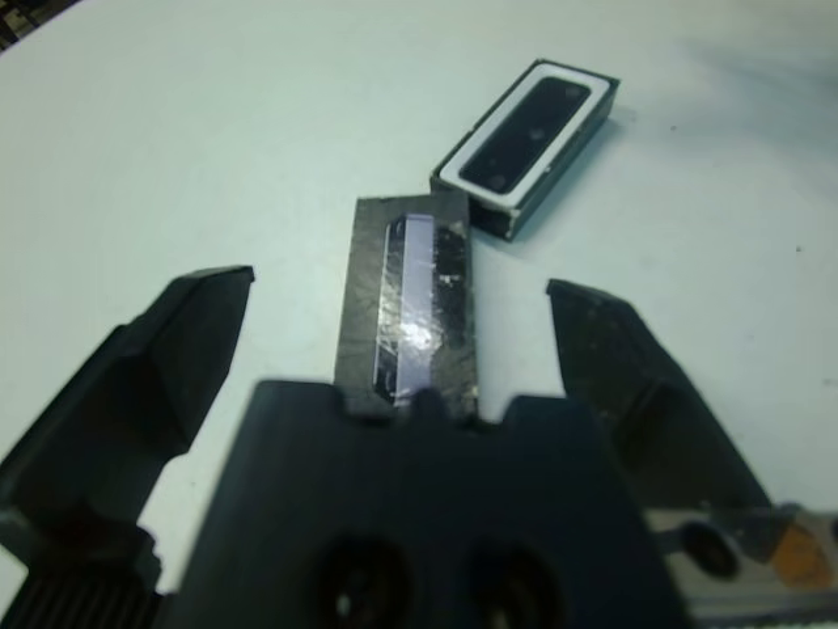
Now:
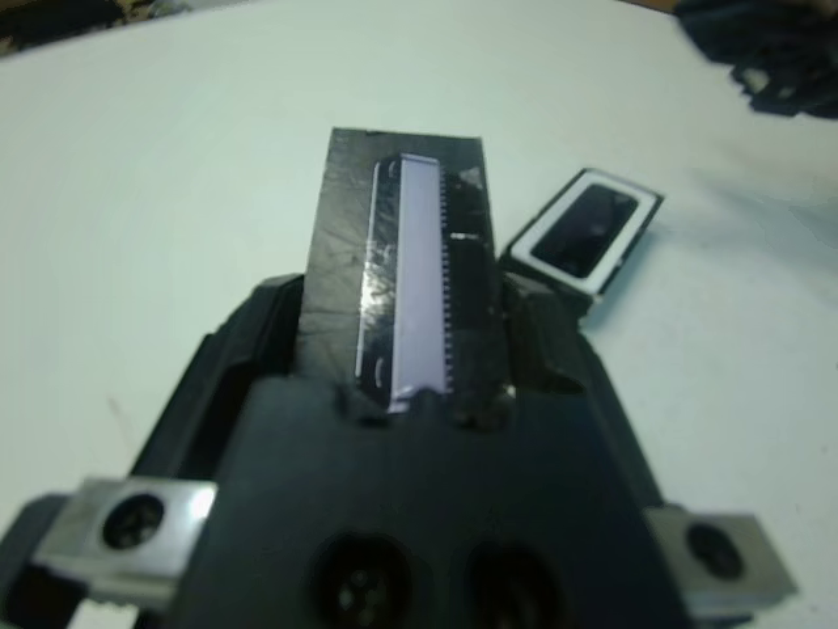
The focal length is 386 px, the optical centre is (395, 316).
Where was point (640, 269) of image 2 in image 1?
[591, 167]
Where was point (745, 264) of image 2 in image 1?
[717, 144]
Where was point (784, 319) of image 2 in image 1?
[745, 203]
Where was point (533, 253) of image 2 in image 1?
[462, 173]
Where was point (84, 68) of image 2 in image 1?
[70, 38]
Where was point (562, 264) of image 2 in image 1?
[489, 180]
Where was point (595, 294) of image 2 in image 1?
[513, 208]
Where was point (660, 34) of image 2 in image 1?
out of view
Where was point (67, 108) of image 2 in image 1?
[62, 84]
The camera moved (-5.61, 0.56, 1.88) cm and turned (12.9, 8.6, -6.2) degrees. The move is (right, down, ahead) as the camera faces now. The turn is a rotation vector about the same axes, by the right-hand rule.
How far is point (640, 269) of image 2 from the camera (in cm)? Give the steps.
Match in image 1: (591, 167)
Lens distortion: small
With the camera's turn undone = (591, 167) rotated by (-12.9, -8.6, 6.2) degrees = (524, 282)
Disparity in x = 524 - 640 = -116 px
Pixels from centre = 524 - 395 = 129 px
Depth = (focal length * move right - pixels from centre * move ahead) / disparity = (386 * (-5.61) - 129 * 1.88) / (-116) = (-2165.46 - 242.52) / (-116) = -2407.98 / (-116) = 20.8 cm
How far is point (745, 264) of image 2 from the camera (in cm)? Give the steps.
Match in image 1: (717, 144)
Lens distortion: small
With the camera's turn undone = (717, 144) rotated by (-12.9, -8.6, 6.2) degrees = (624, 278)
Disparity in x = 624 - 745 = -121 px
Pixels from centre = 624 - 395 = 229 px
Depth = (focal length * move right - pixels from centre * move ahead) / disparity = (386 * (-5.61) - 229 * 1.88) / (-121) = (-2165.46 - 430.52) / (-121) = -2595.98 / (-121) = 21.5 cm
